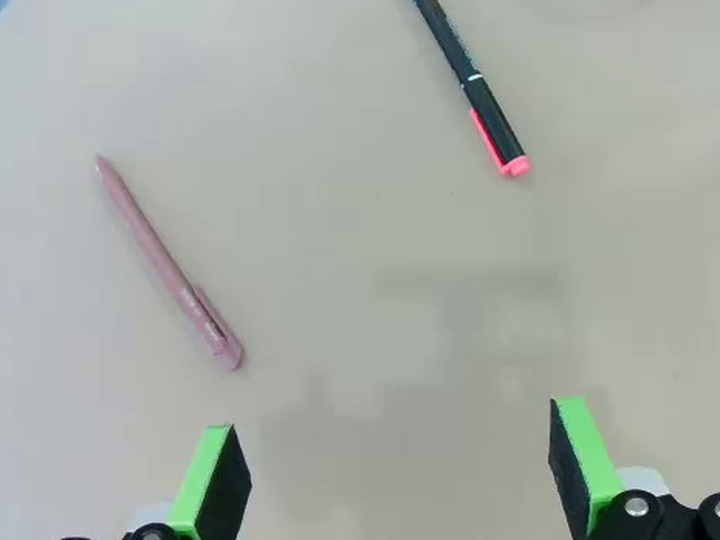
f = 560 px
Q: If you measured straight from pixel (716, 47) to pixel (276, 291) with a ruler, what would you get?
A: I get 25.6cm.
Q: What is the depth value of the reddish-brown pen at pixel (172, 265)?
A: The reddish-brown pen at pixel (172, 265) sits about 27.6cm away.
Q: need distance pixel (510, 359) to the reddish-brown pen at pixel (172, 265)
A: The distance is about 17.1cm.
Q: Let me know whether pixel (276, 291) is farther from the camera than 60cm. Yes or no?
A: no
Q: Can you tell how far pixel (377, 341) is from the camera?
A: Pixel (377, 341) sits about 25.3cm away.
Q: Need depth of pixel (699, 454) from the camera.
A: It's roughly 21.8cm from the lens.
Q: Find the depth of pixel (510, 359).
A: Around 24.1cm.
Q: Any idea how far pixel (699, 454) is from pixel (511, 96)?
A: That's roughly 19.2cm.
